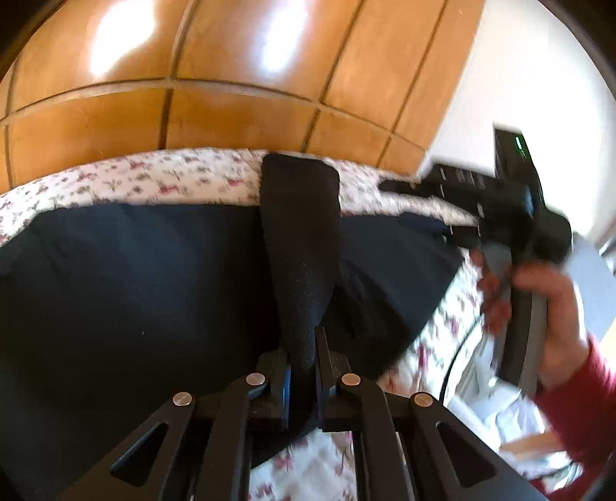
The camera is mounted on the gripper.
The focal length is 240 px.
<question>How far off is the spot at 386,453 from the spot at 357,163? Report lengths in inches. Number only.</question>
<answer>34.6</answer>
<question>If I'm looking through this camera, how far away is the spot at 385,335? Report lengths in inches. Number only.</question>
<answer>7.3</answer>
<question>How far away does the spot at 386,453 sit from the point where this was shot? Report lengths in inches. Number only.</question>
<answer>1.6</answer>
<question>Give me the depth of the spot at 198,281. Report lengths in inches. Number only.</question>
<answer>6.2</answer>
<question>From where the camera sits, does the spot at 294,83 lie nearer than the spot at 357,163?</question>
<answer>Yes</answer>
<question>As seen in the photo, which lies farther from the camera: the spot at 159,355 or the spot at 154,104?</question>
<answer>spot at 154,104</answer>
